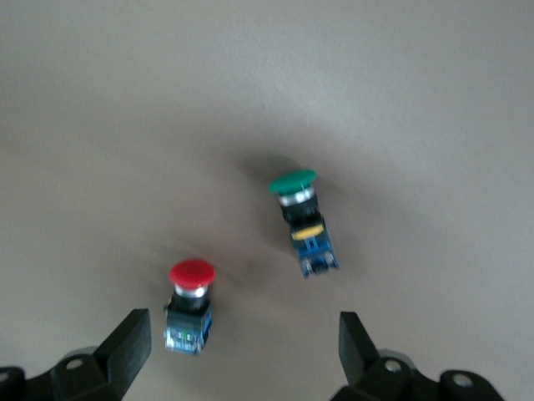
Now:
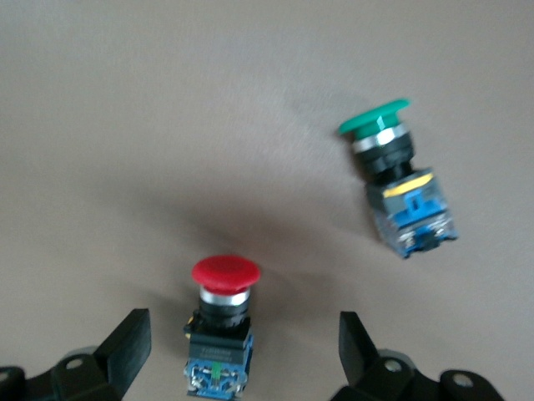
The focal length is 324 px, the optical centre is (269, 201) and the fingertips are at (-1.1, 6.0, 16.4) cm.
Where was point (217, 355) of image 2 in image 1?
[185, 325]
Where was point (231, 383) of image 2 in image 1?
[194, 343]
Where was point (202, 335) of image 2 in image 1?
[175, 312]
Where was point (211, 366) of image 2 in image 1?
[181, 332]
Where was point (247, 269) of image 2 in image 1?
[206, 272]
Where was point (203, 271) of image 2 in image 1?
[176, 273]
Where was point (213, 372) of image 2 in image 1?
[182, 336]
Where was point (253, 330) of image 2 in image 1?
[210, 308]
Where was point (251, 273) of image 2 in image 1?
[208, 275]
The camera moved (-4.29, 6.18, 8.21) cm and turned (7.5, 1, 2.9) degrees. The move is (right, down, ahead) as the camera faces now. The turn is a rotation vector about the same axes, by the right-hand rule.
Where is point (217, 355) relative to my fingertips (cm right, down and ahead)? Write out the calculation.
In image 1: (185, 325)
Lens distortion: small
With the camera's turn undone = (185, 325) rotated by (-7.5, -1, -2.9) degrees = (181, 382)
Disparity in x = 181 - 217 = -36 px
Pixels from centre = 181 - 269 = -88 px
Depth = (focal length * move right - pixels from centre * move ahead) / disparity = (324 * (-4.29) - (-88) * 8.21) / (-36) = (-1389.96 - (-722.48)) / (-36) = -667.48 / (-36) = 18.5 cm
Right of the camera = (x - centre x) * depth / focal length = (217 - 269) * 18.5 / 324 = -3.0 cm
Down from the camera = (y - centre y) * depth / focal length = (355 - 201) * 18.5 / 324 = 8.8 cm
From the fingertips = (right, down, depth) - fingertips = (-3.0, 8.8, 18.5) - (-1.1, 6.0, 16.4) = (-1.9, 2.8, 2.1) cm
Between the fingers? no
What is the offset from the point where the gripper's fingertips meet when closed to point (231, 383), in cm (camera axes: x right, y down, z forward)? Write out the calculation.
In image 1: (194, 343)
Lens distortion: small
With the camera's turn undone = (194, 343) rotated by (-7.5, -1, -2.9) degrees = (191, 402)
Disparity in x = 191 - 231 = -40 px
Pixels from centre = 191 - 269 = -78 px
Depth = (focal length * move right - pixels from centre * move ahead) / disparity = (324 * (-4.29) - (-78) * 8.21) / (-40) = (-1389.96 - (-640.38)) / (-40) = -749.58 / (-40) = 18.7 cm
Right of the camera = (x - centre x) * depth / focal length = (231 - 269) * 18.7 / 324 = -2.2 cm
Down from the camera = (y - centre y) * depth / focal length = (383 - 201) * 18.7 / 324 = 10.5 cm
From the fingertips = (right, down, depth) - fingertips = (-2.2, 10.5, 18.7) - (-1.1, 6.0, 16.4) = (-1.1, 4.5, 2.3) cm
Between the fingers? no
